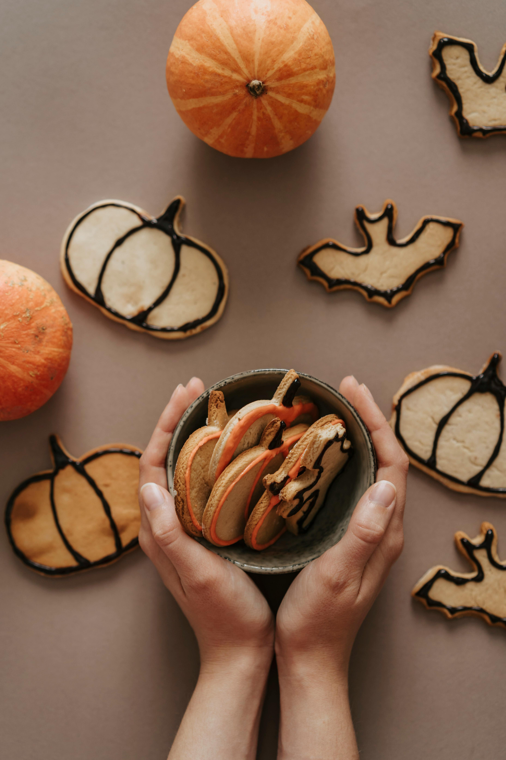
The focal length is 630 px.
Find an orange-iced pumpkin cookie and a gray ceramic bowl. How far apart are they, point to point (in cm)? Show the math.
Orange-iced pumpkin cookie: pixel (198, 466), depth ~ 38.9 cm
Gray ceramic bowl: pixel (337, 492), depth ~ 45.4 cm
Difference in the image plane ~ 9.9 cm
Depth difference = 45.4 - 38.9 = 6.5 cm
Straight-line distance = sqrt(difference in the image plane**2 + depth difference**2) = sqrt(9.9**2 + 6.5**2) = 11.8 cm
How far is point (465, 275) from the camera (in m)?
0.510
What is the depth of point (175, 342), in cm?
51.1
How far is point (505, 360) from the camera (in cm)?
51.2
